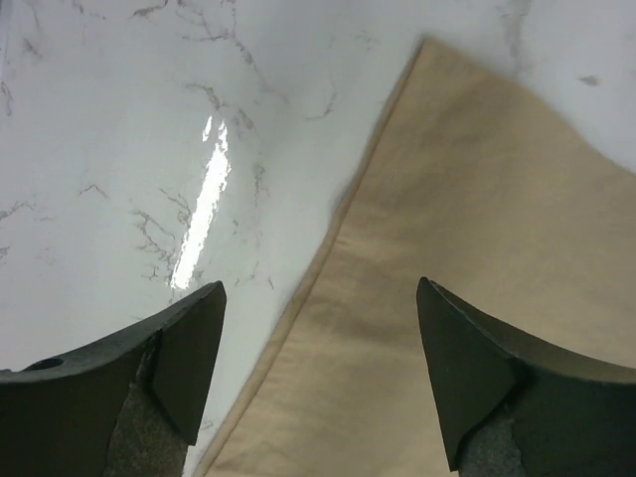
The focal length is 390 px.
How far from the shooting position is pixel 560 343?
29.2cm

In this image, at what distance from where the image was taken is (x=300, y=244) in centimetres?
24.2

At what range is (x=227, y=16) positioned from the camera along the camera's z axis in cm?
19.0

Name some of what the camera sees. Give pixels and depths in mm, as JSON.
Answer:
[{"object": "tan hem", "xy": [477, 248], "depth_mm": 254}]

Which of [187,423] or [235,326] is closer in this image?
[187,423]

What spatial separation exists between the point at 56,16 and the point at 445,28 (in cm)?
19.2

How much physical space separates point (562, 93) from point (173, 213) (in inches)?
9.22

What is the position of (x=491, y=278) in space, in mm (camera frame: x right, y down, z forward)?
(114, 26, 264)

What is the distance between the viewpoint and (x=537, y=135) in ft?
0.75

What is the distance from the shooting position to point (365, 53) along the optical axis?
0.20m

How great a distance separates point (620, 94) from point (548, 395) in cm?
23.7

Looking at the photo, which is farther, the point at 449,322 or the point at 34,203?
the point at 34,203

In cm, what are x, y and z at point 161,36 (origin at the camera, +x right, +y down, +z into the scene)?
(-8.0, -10.1, 19.1)

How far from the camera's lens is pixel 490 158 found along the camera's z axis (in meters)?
0.23

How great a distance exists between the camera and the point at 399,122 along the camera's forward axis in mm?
218

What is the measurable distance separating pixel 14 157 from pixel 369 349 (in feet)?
0.80

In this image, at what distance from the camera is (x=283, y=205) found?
231 millimetres

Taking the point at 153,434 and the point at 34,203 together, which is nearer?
the point at 153,434
